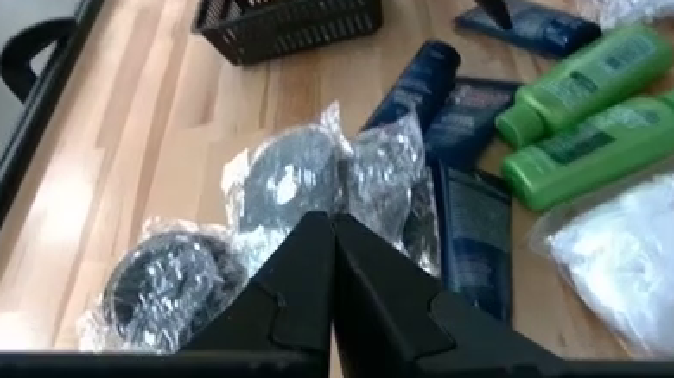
Q1. Forward distance along the gripper's axis, fingertips to the basket near (x=327, y=9)?
A1. Around 0.333 m.

Q2. In the gripper frame, how far must I translate up or down so I'm aligned with the basket near (x=327, y=9)?
A2. 0.013 m up.

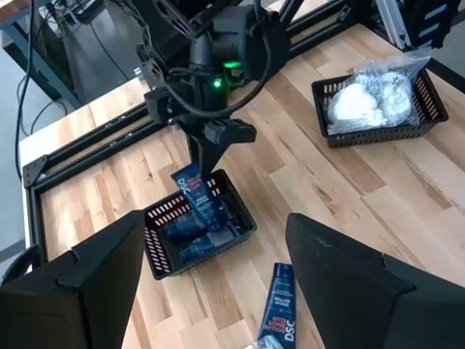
Q3. Forward distance along the gripper's axis, fingertips to the blue tube near (x=279, y=316)?
A3. Around 0.212 m.

Q4. In the gripper frame, how far must I translate up or down so I'm aligned with the blue tube near (x=279, y=316)?
A4. 0.242 m down.

